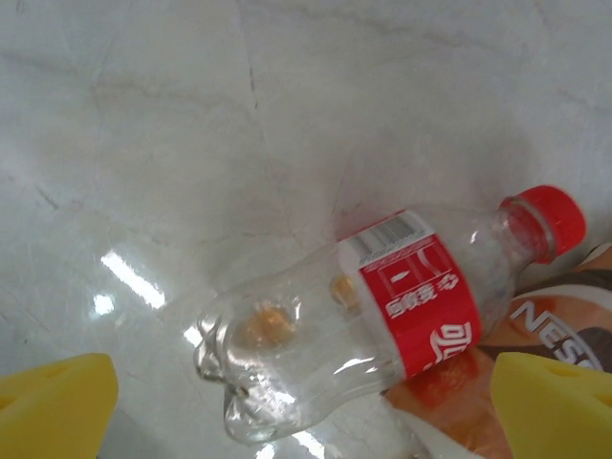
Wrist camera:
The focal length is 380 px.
If the red-label bottle at [402, 316] and the brown-label bottle at [563, 324] traded places, would the brown-label bottle at [563, 324] then be on the right or left of the red-label bottle at [402, 316] in the photo?
a) right
b) left
Answer: b)
Leave the rightmost of the two items and take the other. Which one gets taken, the brown-label bottle at [563, 324] or the red-label bottle at [402, 316]?
a) the red-label bottle
b) the brown-label bottle
Answer: a)
